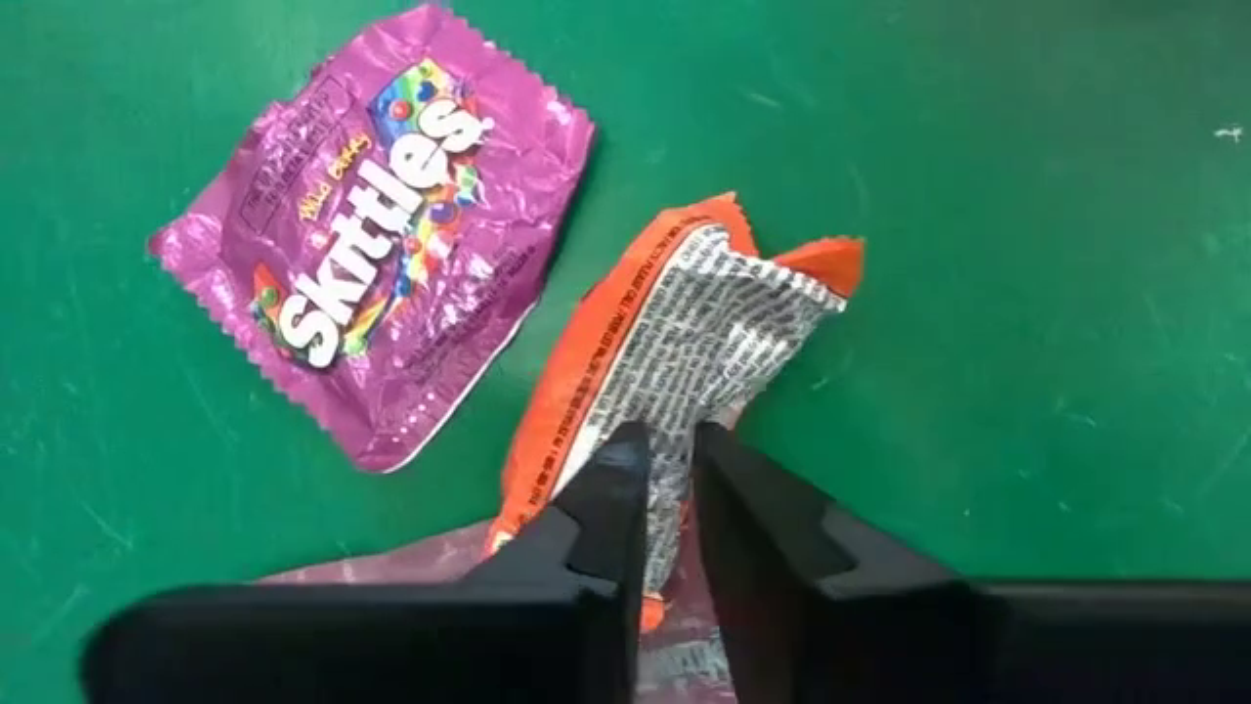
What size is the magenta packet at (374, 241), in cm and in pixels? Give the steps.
Physical span ≈ 8.0 cm
Edges: (261, 371), (526, 70)
Span in the image = √((526 - 261)² + (371 - 70)²) = 401 px
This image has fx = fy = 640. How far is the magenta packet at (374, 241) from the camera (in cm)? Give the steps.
Distance = focal length · physical span / span in the image = 640 · 8.0 / 401 = 12.8 cm
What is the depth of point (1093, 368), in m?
0.105
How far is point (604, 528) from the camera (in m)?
0.068
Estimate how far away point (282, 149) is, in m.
0.124
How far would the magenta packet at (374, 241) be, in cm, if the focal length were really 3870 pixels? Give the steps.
Distance = focal length · physical span / span in the image = 3870 · 8.0 / 401 = 77.2 cm
